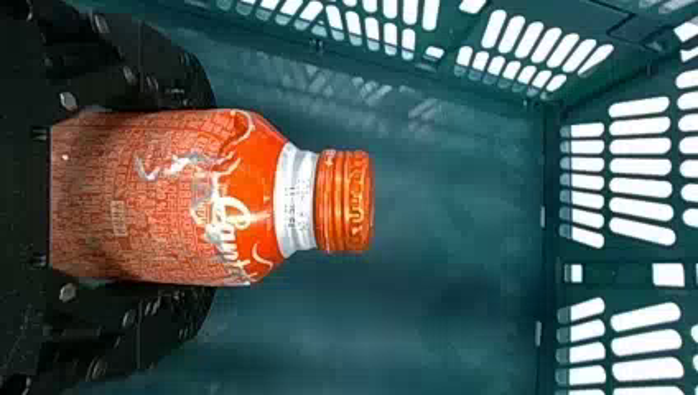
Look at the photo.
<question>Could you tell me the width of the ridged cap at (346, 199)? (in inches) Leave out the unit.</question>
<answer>1</answer>
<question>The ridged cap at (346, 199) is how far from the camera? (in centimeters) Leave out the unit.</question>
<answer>14</answer>
